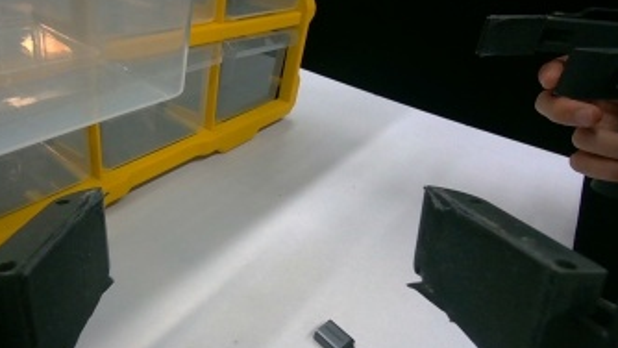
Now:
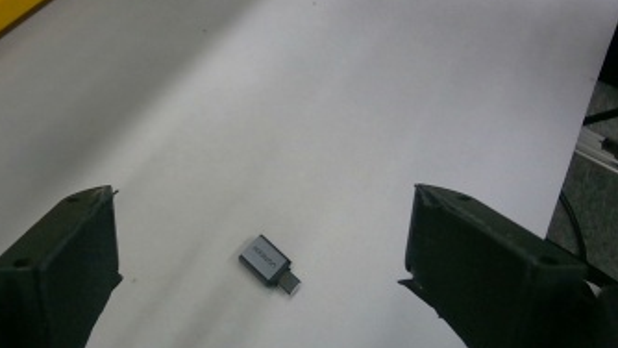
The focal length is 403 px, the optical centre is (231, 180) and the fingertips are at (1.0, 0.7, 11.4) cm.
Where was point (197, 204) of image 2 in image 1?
[279, 297]
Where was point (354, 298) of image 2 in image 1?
out of view
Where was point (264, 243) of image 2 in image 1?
[333, 326]
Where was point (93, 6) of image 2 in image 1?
[204, 174]
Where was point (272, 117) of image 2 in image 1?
[331, 250]
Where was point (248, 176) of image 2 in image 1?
[317, 283]
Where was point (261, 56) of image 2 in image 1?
[319, 214]
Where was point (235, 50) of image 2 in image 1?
[301, 209]
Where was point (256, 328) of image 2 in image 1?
out of view
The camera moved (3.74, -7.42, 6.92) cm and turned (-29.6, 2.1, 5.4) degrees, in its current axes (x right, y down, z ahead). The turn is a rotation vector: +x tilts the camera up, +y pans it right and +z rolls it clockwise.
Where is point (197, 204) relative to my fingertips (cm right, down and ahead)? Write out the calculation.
In image 1: (279, 297)
Lens distortion: small
Without the rotation = (279, 297) rotated by (29.6, -2.1, -5.4) degrees = (264, 80)
Disparity in y = 80 - 204 = -124 px
Pixels from centre = 80 - 180 = -100 px
Depth = (focal length * move down - pixels from centre * move ahead) / disparity = (403 * (-7.42) - (-100) * 6.92) / (-124) = (-2990.26 - (-692)) / (-124) = -2298.26 / (-124) = 18.5 cm
Right of the camera = (x - centre x) * depth / focal length = (197 - 231) * 18.5 / 403 = -1.6 cm
Down from the camera = (y - centre y) * depth / focal length = (204 - 180) * 18.5 / 403 = 1.1 cm
Offset = (right, down, depth) - fingertips = (-1.6, 1.1, 18.5) - (1.0, 0.7, 11.4) = (-2.6, 0.4, 7.1) cm
Between the fingers? no
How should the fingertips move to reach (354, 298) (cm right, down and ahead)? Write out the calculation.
In image 1: out of view, so can't triangulate
Depth by eye: about 17.3 cm
Right of the camera = (x - centre x) * depth / focal length = (354 - 231) * 17.3 / 403 = 5.3 cm
Down from the camera = (y - centre y) * depth / focal length = (298 - 180) * 17.3 / 403 = 5.1 cm
Offset = (right, down, depth) - fingertips = (5.3, 5.1, 17.3) - (1.0, 0.7, 11.4) = (4.3, 4.4, 5.9) cm
Between the fingers? no
